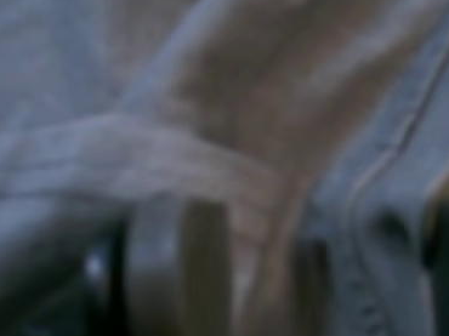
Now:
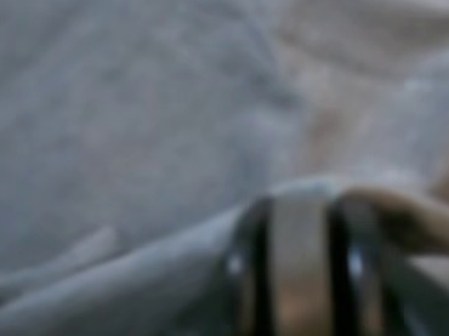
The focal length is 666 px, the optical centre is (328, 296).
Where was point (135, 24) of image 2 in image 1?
out of view
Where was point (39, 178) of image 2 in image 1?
out of view
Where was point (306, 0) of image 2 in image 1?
out of view
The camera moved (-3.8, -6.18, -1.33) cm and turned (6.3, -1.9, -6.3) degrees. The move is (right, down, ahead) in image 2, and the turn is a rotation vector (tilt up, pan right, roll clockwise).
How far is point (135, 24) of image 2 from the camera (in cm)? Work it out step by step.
Same point in image 1: out of view, so can't triangulate
Estimated depth: about 24.2 cm
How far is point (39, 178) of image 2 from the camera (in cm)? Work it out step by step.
Same point in image 1: out of view, so can't triangulate
Estimated depth: about 23.9 cm
